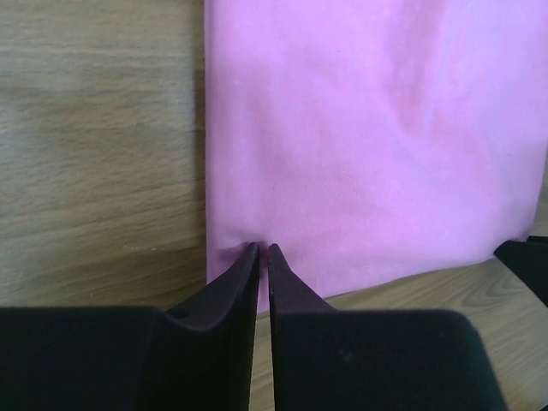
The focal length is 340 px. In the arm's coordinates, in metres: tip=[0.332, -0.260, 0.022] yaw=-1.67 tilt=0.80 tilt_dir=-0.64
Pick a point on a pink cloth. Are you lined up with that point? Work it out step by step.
Pink cloth: at (378, 128)
Where the gripper would land if it went straight down: (261, 251)
Gap right in the picture ≈ 0.062 m
Gap up in the picture ≈ 0.053 m
Picture right, in the arm's axes = (cos(yaw), sin(yaw)) = (cos(-1.67), sin(-1.67)) = (-0.099, -0.995)
Picture up, in the arm's axes = (-sin(yaw), cos(yaw)) = (0.995, -0.099)
Move = gap right × picture right + gap up × picture up = 0.062 × (-0.099, -0.995) + 0.053 × (0.995, -0.099) = (0.047, -0.067) m
New position = tip + move = (0.332, -0.260) + (0.047, -0.067) = (0.379, -0.327) m
Distance to move = √(0.047² + (-0.067)²) = 0.082 m
Lined up (within 0.02 m)? 0.082 ≥ 0.02, so no
